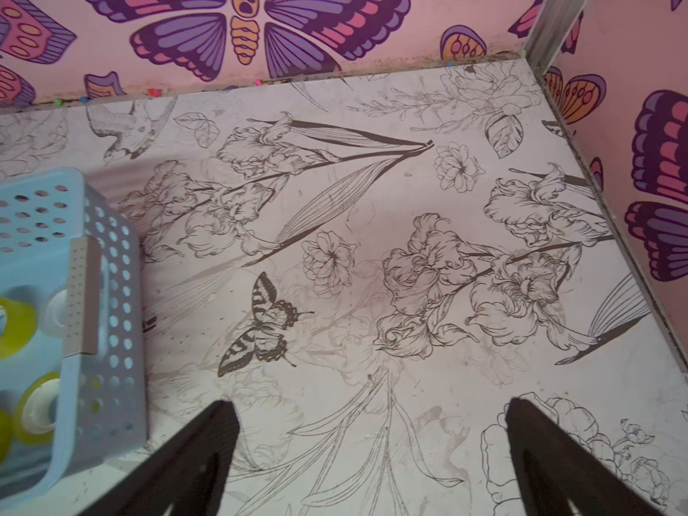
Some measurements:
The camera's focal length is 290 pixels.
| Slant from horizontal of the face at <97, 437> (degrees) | 85 |
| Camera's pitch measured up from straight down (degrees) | 23 |
